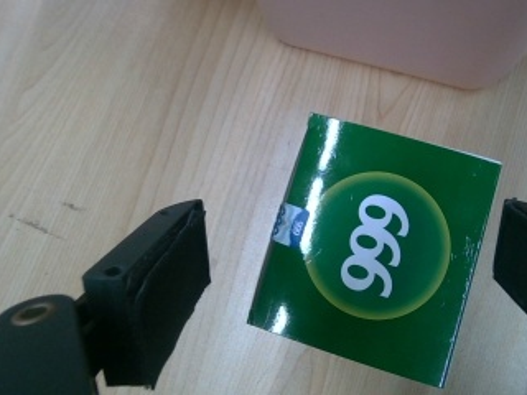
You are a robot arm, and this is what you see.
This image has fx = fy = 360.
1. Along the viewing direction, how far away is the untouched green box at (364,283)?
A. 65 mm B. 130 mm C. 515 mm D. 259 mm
B
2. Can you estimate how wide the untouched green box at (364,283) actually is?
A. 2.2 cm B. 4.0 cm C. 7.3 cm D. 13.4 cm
C
